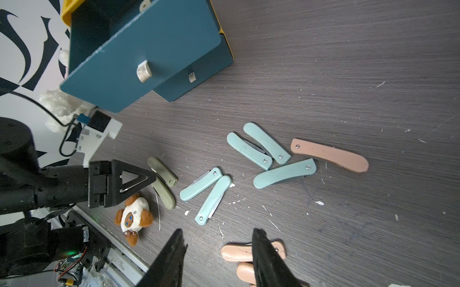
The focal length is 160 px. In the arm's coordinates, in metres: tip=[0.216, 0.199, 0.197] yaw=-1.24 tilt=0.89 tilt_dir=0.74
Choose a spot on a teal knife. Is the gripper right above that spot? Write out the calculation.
Teal knife: pixel (213, 200)
Going straight down, the gripper lands at: (275, 217)
Offset right in the image ~ -0.104 m
Offset up in the image ~ 0.022 m
Image right, in the arm's axes = (cos(yaw), sin(yaw)) = (cos(-1.24), sin(-1.24)) = (0.325, -0.946)
Image up, in the arm's axes = (-sin(yaw), cos(yaw)) = (0.946, 0.325)
Move = offset right * image right + offset up * image up = -0.104 * (0.325, -0.946) + 0.022 * (0.946, 0.325) = (-0.013, 0.106) m
New position = tip + move = (0.216, 0.199) + (-0.013, 0.106) = (0.203, 0.305) m
Length of the move = sqrt((-0.013)**2 + 0.106**2) = 0.107 m
Lined up (within 0.02 m)? 0.107 >= 0.02, so no
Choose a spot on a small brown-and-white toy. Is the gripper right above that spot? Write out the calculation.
Small brown-and-white toy: pixel (135, 217)
Going straight down, the gripper lands at: (275, 217)
Offset right in the image ~ -0.265 m
Offset up in the image ~ -0.009 m
Image right, in the arm's axes = (cos(yaw), sin(yaw)) = (cos(-1.24), sin(-1.24)) = (0.325, -0.946)
Image up, in the arm's axes = (-sin(yaw), cos(yaw)) = (0.946, 0.325)
Move = offset right * image right + offset up * image up = -0.265 * (0.325, -0.946) + (-0.009) * (0.946, 0.325) = (-0.095, 0.248) m
New position = tip + move = (0.216, 0.199) + (-0.095, 0.248) = (0.121, 0.447) m
Length of the move = sqrt((-0.095)**2 + 0.248**2) = 0.266 m
Lined up (within 0.02 m)? 0.266 >= 0.02, so no
